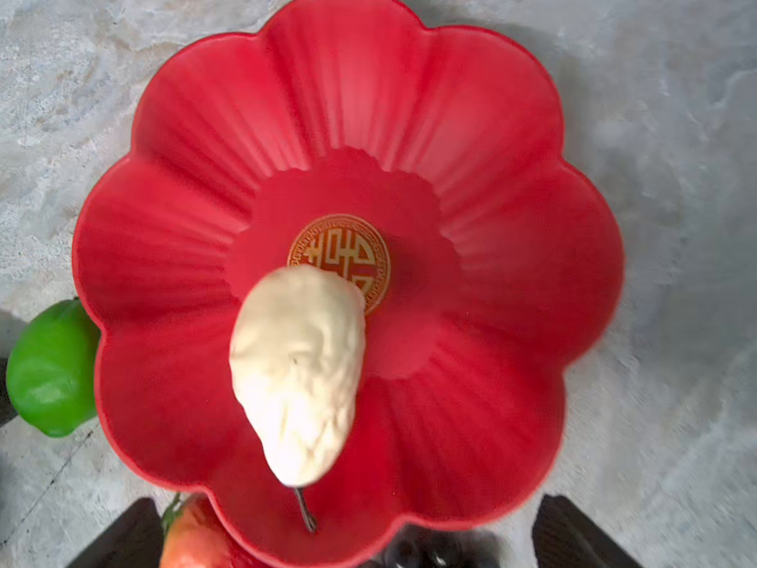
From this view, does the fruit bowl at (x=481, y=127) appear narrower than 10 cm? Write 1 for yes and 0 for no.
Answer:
0
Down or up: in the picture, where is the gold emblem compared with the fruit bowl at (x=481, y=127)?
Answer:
down
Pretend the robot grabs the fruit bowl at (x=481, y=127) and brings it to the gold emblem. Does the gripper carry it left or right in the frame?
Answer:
left
